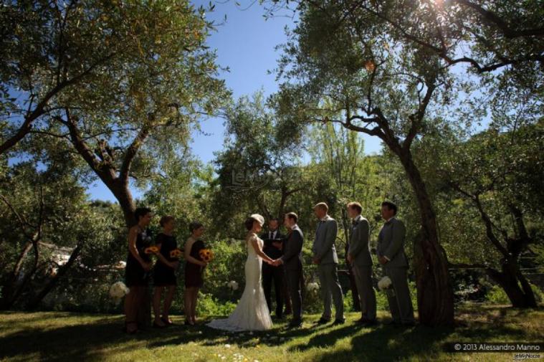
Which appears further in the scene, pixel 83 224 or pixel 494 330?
pixel 83 224

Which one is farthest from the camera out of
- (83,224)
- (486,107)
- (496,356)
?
(83,224)

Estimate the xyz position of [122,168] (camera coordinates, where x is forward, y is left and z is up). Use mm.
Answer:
(8203, 3557, 289)

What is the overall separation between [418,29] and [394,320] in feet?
20.4

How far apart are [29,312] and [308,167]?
1071 centimetres

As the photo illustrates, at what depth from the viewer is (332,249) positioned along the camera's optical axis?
7.29 m

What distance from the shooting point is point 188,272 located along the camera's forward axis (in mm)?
7605

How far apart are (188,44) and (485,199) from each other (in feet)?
36.9

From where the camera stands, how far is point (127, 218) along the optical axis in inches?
309

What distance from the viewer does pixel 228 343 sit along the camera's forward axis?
5.82 metres

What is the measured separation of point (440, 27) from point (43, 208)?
48.3 feet

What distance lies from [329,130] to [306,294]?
7960 mm

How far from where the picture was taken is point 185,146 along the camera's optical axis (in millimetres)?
10586

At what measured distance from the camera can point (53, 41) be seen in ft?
20.4

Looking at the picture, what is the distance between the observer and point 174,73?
734 centimetres

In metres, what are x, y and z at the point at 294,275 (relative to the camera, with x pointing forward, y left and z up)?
(7.45, -0.49, -2.04)

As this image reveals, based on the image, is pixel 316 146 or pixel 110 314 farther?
pixel 316 146

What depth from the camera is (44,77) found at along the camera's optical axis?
7.59 m

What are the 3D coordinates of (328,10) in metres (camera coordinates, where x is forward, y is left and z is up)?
(7.44, -1.22, 3.67)

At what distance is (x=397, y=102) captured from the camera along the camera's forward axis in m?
10.7

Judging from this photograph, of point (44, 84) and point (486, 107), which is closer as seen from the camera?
point (44, 84)

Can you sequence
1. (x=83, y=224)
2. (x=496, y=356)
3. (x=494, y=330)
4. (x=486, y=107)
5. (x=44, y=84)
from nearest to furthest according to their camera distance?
(x=496, y=356)
(x=494, y=330)
(x=44, y=84)
(x=486, y=107)
(x=83, y=224)

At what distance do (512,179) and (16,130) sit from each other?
14.3m
